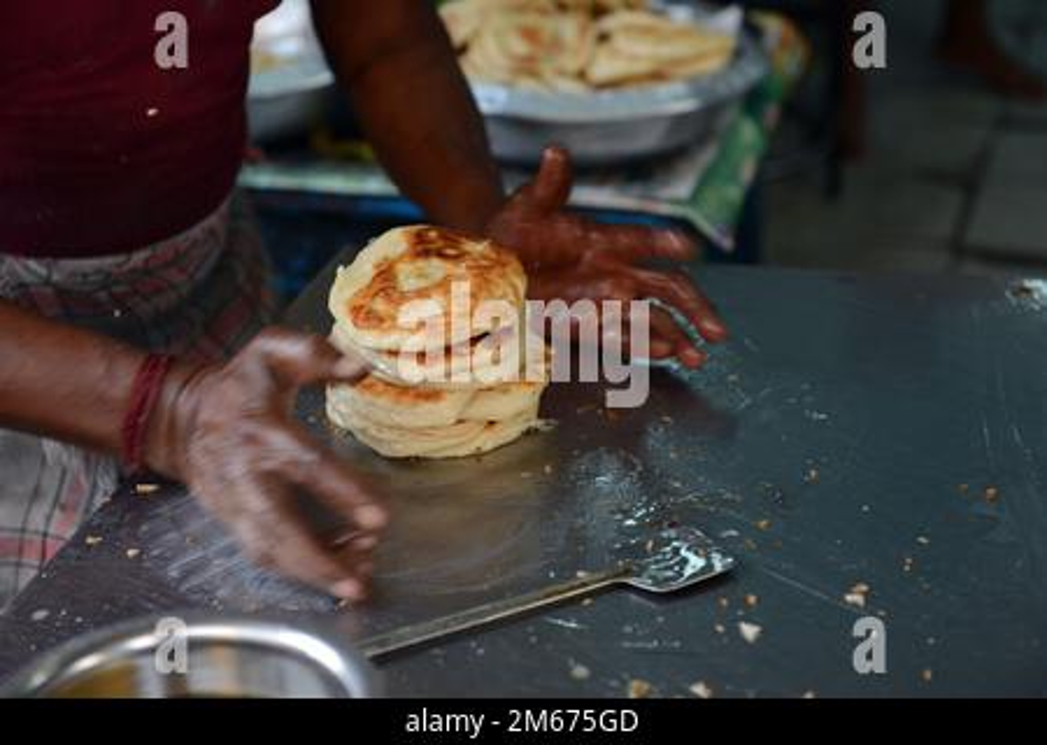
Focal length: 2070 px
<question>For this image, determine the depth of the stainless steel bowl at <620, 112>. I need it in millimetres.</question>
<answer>About 2112 mm from the camera.</answer>
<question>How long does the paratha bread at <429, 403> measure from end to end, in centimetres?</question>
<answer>About 14.2 cm.</answer>
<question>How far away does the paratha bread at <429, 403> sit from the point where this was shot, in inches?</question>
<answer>The camera is 54.8 in from the paratha bread at <429, 403>.</answer>
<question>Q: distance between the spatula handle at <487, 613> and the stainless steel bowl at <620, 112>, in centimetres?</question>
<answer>They're about 97.0 cm apart.</answer>
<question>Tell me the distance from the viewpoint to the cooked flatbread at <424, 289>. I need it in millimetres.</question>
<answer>1415 mm.</answer>
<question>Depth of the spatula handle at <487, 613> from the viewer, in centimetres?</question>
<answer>124.1 cm, roughly.</answer>
